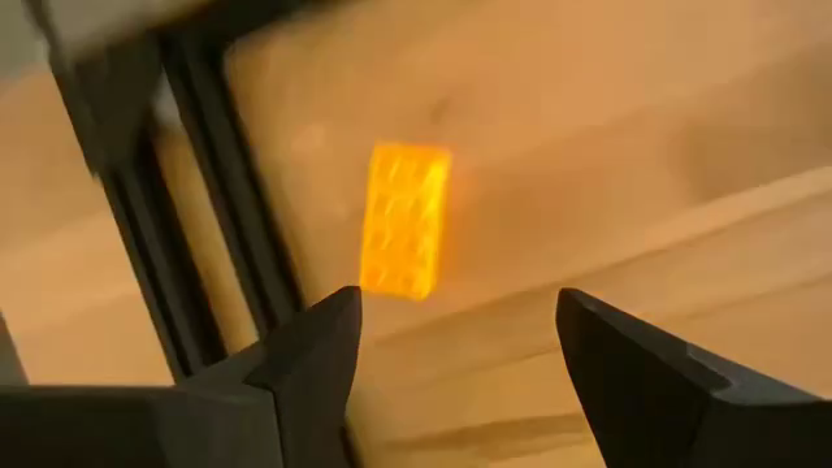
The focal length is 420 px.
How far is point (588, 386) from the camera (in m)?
0.091
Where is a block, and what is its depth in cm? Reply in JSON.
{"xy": [404, 220], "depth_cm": 19.1}
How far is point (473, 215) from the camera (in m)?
0.205
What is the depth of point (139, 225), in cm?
21.0
